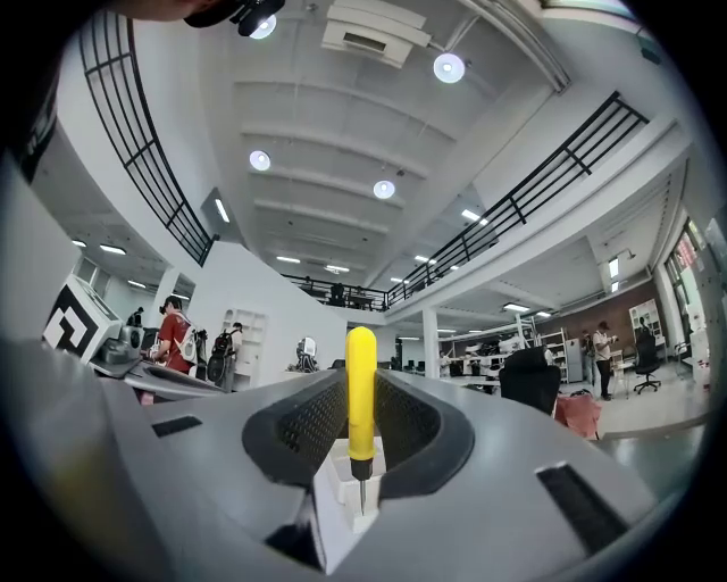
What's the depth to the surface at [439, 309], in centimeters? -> 418.2 centimeters
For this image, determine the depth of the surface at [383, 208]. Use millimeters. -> 5334 millimeters
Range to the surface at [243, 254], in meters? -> 3.658 meters
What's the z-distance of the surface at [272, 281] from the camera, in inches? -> 146.2 inches
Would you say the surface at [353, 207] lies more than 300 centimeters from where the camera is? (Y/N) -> Y
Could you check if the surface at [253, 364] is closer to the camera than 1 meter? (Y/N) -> N
